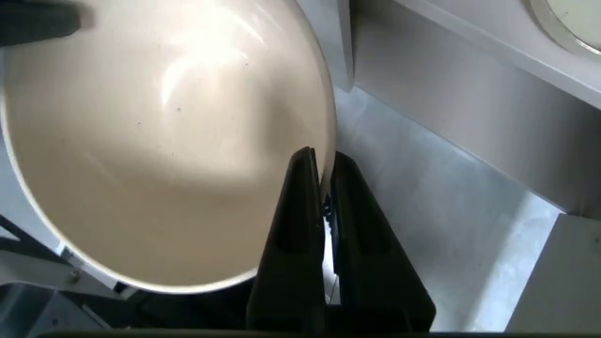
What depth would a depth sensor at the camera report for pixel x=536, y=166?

The camera is 45.3 centimetres from pixel x=536, y=166.

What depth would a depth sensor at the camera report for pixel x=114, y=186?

The camera is 19.7 centimetres from pixel x=114, y=186.

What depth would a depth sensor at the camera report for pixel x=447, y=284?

The camera is 60.3 centimetres from pixel x=447, y=284.

